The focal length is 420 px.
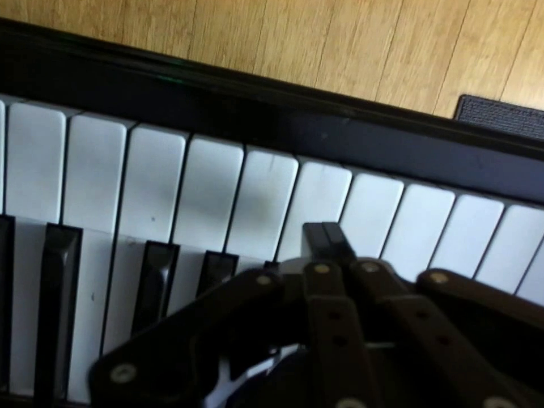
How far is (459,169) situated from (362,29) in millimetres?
739

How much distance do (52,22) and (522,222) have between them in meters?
0.932

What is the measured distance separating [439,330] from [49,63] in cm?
17.1

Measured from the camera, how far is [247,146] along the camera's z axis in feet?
0.593

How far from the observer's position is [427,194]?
184mm

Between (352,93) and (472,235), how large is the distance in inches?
29.19

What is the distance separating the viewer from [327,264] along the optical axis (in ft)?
0.429

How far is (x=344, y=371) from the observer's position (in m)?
0.078

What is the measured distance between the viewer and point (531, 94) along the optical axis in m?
0.920

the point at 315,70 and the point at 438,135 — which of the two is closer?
the point at 438,135

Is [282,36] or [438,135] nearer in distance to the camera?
[438,135]

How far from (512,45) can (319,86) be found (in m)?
0.394

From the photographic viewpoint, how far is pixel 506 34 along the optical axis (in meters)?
0.874

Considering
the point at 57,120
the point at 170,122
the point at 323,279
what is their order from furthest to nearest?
the point at 170,122 → the point at 57,120 → the point at 323,279

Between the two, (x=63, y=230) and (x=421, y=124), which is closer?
(x=63, y=230)

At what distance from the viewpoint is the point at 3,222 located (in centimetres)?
16.7

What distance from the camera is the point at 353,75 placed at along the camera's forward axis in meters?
0.877

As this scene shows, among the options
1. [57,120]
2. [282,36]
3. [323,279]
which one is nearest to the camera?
[323,279]

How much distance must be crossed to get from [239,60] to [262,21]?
0.287 feet

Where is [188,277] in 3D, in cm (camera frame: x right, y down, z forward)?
(-3.8, 3.4, 18.6)

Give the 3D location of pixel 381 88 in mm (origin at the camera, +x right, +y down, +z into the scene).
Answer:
(226, -241, 889)

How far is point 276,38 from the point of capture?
0.853m

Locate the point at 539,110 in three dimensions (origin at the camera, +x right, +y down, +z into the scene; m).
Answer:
(0.569, -0.201, 0.934)
